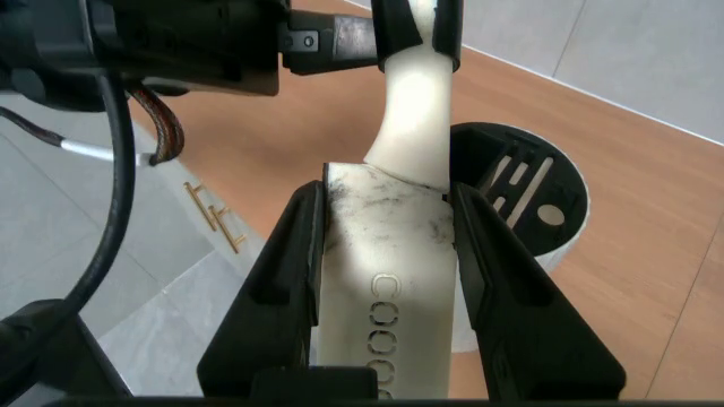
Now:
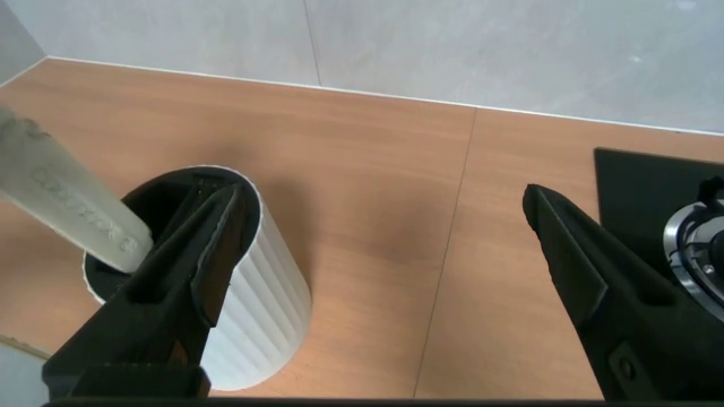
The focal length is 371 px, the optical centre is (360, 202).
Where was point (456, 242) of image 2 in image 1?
[700, 293]
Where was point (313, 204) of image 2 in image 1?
hidden
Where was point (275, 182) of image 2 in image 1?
hidden
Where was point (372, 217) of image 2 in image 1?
[597, 230]
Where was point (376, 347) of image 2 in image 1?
hidden
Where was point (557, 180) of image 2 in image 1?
out of view
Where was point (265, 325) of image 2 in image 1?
hidden
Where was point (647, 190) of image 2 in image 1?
out of view
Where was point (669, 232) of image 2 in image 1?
out of view
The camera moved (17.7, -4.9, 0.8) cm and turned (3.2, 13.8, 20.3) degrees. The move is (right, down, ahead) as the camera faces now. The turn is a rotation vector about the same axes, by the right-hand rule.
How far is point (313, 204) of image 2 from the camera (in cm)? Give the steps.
Same point in image 1: hidden, so can't triangulate
Estimated depth ≈ 58.3 cm
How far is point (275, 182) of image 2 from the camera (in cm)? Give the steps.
Same point in image 1: hidden, so can't triangulate
Estimated depth ≈ 62.3 cm
